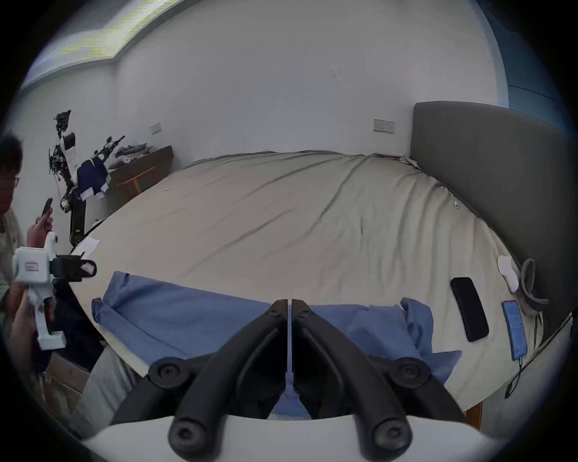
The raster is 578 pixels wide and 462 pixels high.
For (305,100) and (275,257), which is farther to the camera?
(305,100)

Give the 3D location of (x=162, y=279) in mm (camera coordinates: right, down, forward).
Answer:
(-294, 112, 318)

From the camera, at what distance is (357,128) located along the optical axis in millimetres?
1104

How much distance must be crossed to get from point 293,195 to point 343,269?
0.361m

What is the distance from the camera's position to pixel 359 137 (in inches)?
45.15

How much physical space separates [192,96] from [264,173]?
1.211 m

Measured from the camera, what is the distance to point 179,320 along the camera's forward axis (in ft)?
0.733

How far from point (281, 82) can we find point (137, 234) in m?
1.346

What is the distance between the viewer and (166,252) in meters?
0.395

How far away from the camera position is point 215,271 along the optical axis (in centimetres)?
34.0

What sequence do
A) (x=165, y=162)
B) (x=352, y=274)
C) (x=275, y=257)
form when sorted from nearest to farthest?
(x=352, y=274), (x=275, y=257), (x=165, y=162)

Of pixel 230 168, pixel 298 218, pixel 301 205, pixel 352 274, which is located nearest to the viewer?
pixel 352 274

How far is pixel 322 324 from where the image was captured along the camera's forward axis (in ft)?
0.251

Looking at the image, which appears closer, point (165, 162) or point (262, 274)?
point (262, 274)

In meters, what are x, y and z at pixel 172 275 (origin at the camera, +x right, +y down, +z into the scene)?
(-0.266, 0.102, 0.328)

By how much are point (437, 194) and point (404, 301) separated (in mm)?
690

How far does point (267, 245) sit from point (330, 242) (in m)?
0.148

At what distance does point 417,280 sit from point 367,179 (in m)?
0.572

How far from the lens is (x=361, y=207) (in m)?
0.512

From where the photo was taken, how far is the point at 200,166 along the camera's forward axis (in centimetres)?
121.4

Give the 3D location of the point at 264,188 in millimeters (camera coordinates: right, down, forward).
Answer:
(-99, -175, 678)

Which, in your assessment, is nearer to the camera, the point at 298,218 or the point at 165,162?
the point at 298,218

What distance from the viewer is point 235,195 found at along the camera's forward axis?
64.1 centimetres
